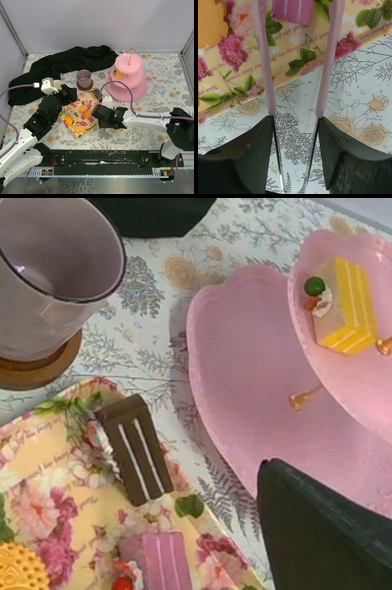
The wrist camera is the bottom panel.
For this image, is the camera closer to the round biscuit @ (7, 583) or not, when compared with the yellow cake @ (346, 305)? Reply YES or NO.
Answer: YES.
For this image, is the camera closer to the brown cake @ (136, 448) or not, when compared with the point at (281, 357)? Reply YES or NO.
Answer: YES.
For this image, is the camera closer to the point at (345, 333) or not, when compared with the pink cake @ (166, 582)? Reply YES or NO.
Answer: NO.
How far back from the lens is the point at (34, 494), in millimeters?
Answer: The camera is 367 millimeters from the point at (34, 494).
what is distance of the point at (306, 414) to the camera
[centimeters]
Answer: Roughly 56.1 centimeters.
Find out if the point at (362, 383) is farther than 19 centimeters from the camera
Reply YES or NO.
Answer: YES.
